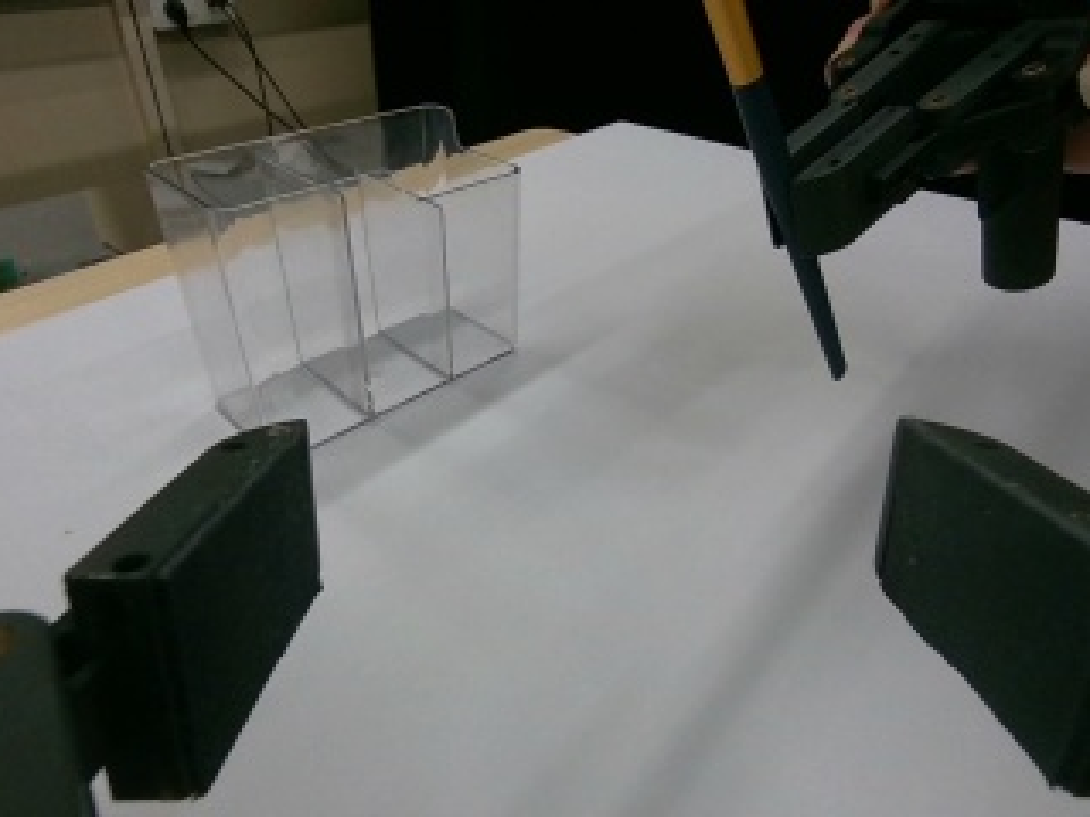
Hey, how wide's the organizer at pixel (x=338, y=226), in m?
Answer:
0.130
